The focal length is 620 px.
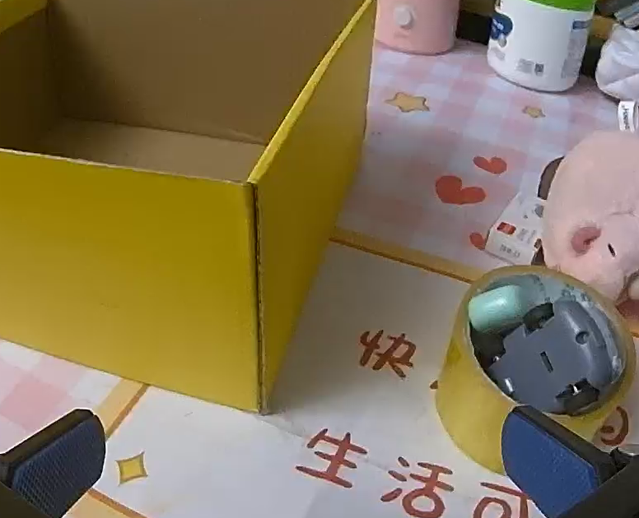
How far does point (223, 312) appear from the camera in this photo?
223 mm

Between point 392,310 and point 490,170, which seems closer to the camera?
point 392,310

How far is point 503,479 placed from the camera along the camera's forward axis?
0.24 metres

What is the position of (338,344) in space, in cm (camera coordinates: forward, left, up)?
(29.6, -0.9, -4.1)

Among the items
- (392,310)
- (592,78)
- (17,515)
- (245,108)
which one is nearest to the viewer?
(17,515)

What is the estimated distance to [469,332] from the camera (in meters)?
0.25

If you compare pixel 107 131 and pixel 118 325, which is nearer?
pixel 118 325

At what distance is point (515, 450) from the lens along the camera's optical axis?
128mm

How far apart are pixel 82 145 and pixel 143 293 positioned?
235 mm

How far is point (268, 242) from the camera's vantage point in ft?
0.69

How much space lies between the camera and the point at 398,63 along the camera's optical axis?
556 millimetres

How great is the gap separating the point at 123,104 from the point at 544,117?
0.35 meters

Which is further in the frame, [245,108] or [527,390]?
[245,108]

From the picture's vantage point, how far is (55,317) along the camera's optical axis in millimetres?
259

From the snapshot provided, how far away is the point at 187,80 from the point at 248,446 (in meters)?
0.27

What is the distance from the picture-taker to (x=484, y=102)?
50.6 centimetres

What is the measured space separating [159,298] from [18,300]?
8.1 cm

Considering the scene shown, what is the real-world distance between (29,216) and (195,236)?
0.07 m

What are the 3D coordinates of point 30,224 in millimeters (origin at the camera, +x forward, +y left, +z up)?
(222, 113, 14)

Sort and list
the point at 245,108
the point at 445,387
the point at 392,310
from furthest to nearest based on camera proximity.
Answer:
the point at 245,108 → the point at 392,310 → the point at 445,387

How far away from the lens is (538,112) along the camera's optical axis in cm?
50.5

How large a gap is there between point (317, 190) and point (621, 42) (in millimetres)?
411

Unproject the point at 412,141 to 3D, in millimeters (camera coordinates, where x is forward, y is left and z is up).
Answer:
(447, -69, 87)
